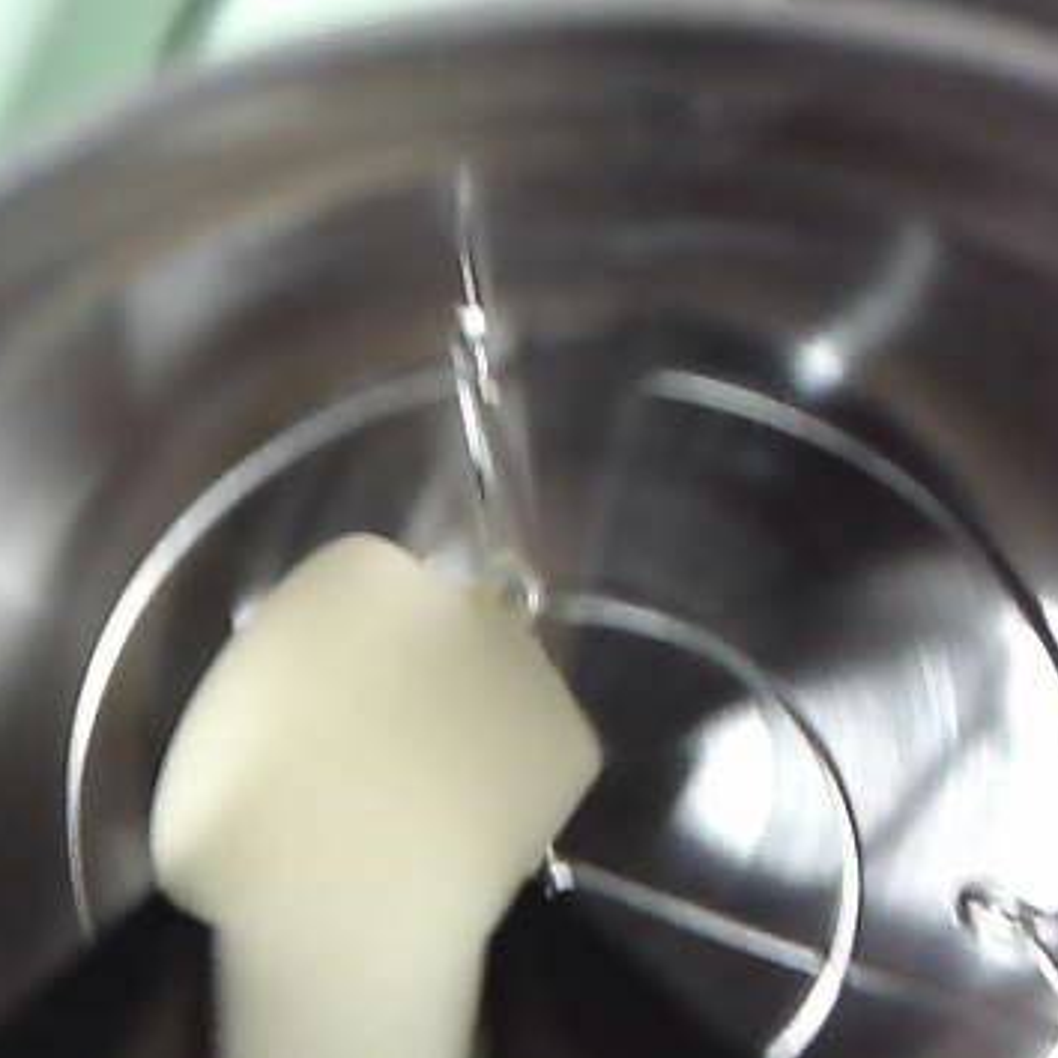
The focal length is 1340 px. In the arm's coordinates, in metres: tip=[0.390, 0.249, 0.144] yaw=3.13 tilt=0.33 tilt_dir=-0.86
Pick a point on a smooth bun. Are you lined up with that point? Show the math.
Smooth bun: pixel (363, 853)
Spot straight below the gripper: (351, 890)
Gap right in the image ≈ 0.005 m
Gap up in the image ≈ 0.011 m
Image right, in the arm's axes = (cos(yaw), sin(yaw)) = (cos(3.13), sin(3.13)) = (-1.000, 0.012)
Image up, in the arm's axes = (-sin(yaw), cos(yaw)) = (-0.012, -1.000)
Move = gap right * image right + gap up * image up = 0.005 * (-1.000, 0.012) + 0.011 * (-0.012, -1.000) = (-0.005, -0.011) m
Target = tip + move = (0.390, 0.249) + (-0.005, -0.011) = (0.385, 0.238) m
Distance to move = sqrt((-0.005)^2 + (-0.011)^2) = 0.012 m
Lined up (within 0.02 m)? 0.012 < 0.02, so yes
